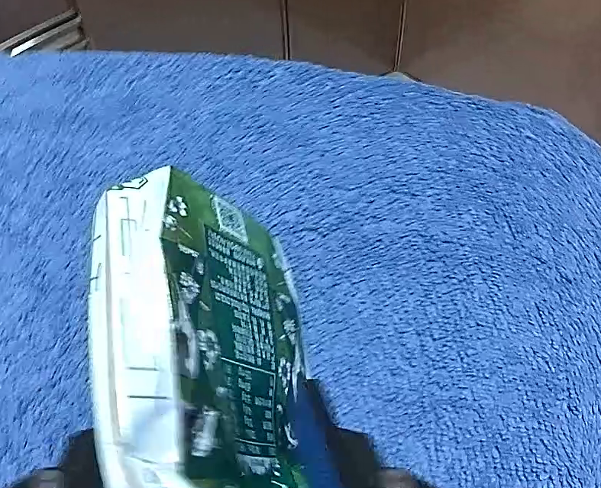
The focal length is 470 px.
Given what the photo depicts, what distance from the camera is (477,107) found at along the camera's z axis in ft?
0.704

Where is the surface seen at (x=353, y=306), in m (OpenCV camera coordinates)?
(0.017, 0.020, 0.150)

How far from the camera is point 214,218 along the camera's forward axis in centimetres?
9.8

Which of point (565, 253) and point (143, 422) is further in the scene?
point (565, 253)

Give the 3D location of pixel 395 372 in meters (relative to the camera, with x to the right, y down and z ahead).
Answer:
(0.030, 0.038, 0.137)

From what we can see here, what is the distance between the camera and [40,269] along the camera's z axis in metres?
0.156

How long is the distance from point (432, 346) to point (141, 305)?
0.325ft

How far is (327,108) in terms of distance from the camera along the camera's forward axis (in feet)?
0.686

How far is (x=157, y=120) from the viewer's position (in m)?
0.205

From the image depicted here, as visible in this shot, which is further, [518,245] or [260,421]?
[518,245]

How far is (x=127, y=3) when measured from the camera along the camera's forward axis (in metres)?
0.457

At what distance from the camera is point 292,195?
178 mm

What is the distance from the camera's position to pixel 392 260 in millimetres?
161

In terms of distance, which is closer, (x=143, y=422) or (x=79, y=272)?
(x=143, y=422)

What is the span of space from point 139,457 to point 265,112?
0.560 ft

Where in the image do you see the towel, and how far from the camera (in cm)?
(419,239), 16.7 cm

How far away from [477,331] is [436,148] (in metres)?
0.085

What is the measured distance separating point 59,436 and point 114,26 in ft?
1.576
